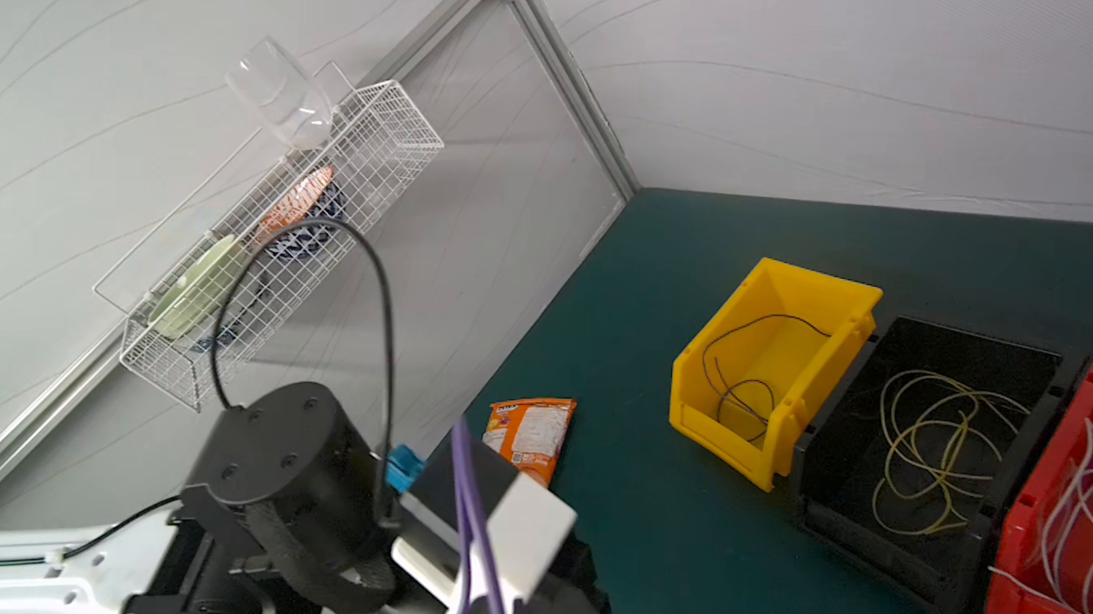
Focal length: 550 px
Query: Does the right side of the frame lie nearer to the black bin at <842, 467> than the left side does?
1) no 2) yes
Result: 2
Query: If this image were split down the middle into two tiles, which tile would lack the black bin at <842, 467>, right or left?
1) right 2) left
Result: 2
